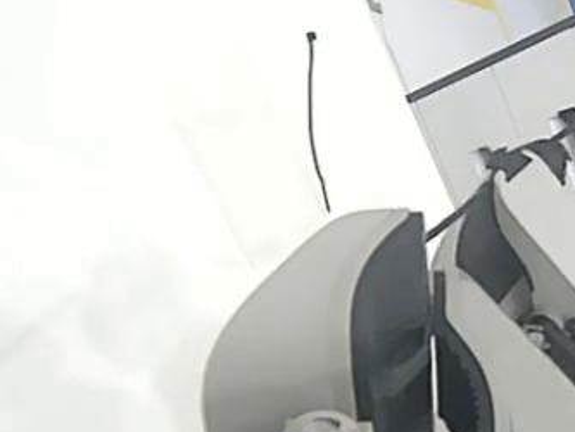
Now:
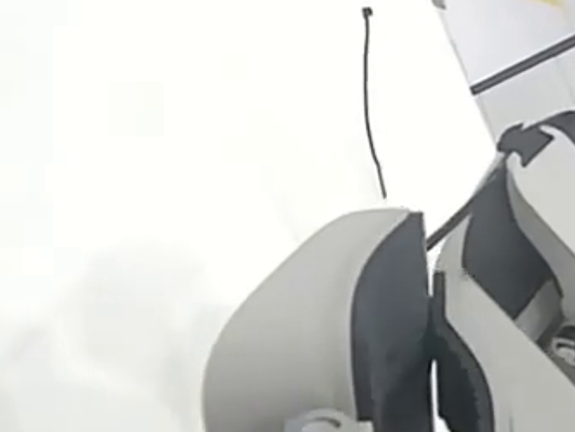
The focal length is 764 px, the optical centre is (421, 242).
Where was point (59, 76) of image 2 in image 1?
[8, 95]
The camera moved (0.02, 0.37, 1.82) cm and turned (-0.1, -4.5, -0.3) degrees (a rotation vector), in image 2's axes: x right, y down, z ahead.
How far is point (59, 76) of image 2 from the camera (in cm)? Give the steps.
Match in image 1: (8, 95)
Lens distortion: small
Corrected for the turn = (8, 95) rotated by (0.1, 4.5, 0.3) degrees = (83, 97)
Parallax in x = 83 − 59 = 24 px
Pixels from centre = 83 − 421 = -338 px
Depth = (focal length × move right − pixels from centre × move ahead) / parallax = (764 × 0.02 − (-338) × 1.82) / 24 = (15.28 − (-615.16)) / 24 = 630.44 / 24 = 26.3 cm
